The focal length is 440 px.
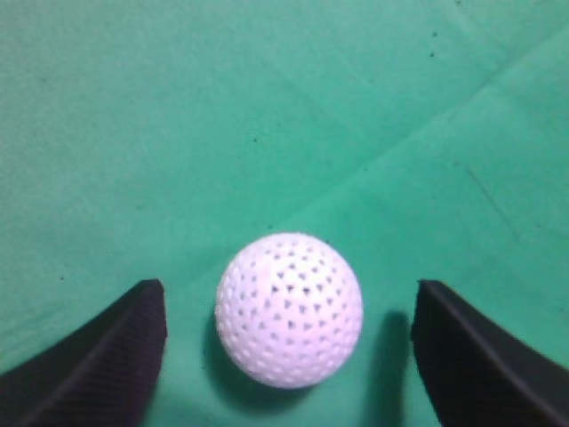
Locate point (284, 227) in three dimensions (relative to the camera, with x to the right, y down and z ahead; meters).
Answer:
(0.000, 0.010, 0.147)

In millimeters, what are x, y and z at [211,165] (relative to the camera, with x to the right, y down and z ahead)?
(-25, -11, 146)

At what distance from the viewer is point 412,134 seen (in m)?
0.146

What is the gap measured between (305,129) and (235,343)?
0.234 feet

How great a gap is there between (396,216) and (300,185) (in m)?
0.034

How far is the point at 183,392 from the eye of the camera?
0.492 ft

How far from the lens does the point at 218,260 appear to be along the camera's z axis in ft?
0.483

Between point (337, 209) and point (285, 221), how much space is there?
0.018m

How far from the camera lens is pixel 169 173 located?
0.478 feet

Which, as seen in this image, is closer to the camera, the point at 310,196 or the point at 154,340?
the point at 154,340

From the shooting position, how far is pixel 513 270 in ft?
0.486

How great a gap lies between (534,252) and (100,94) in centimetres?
15.3

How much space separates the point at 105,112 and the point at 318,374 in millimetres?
105

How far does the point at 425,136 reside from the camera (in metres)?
0.146

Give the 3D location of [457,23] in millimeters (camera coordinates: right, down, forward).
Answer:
(56, -57, 144)

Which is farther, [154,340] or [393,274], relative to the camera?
[393,274]

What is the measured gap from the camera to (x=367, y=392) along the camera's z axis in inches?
5.92

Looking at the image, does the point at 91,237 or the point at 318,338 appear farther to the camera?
the point at 91,237

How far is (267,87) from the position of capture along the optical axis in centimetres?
14.4

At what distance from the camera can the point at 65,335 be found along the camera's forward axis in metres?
0.148
